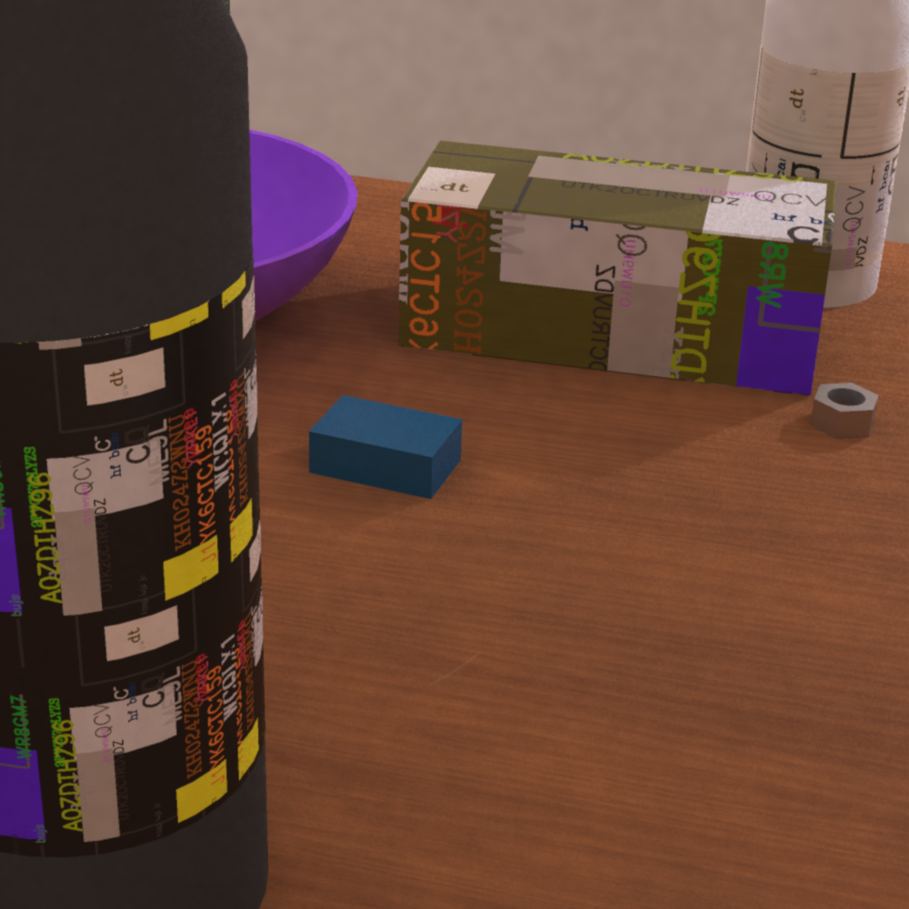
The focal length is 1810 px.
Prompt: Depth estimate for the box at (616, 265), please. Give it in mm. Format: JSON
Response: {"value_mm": 606}

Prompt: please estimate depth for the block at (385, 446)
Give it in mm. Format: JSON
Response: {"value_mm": 545}

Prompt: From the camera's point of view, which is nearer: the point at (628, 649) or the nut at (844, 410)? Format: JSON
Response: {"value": "point at (628, 649)"}

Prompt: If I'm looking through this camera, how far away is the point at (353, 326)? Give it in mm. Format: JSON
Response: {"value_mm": 651}

